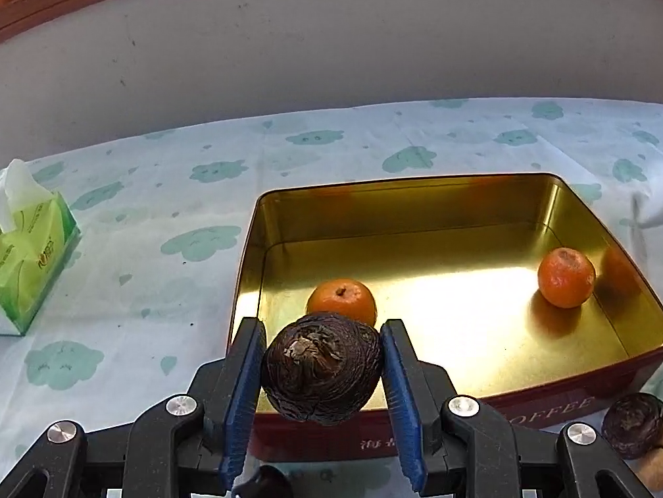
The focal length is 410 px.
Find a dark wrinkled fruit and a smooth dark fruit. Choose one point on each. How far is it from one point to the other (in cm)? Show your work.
Dark wrinkled fruit: pixel (323, 367), depth ≈ 10.2 cm
Smooth dark fruit: pixel (265, 495), depth ≈ 14.7 cm
Offset across the image ≈ 8.4 cm
Depth offset = 14.7 - 10.2 = 4.5 cm
Distance = sqrt(offset across the image^2 + depth offset^2) = sqrt(8.4^2 + 4.5^2) = 9.5 cm
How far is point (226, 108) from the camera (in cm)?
65.7
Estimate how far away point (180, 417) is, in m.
0.074
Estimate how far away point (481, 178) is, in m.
0.286
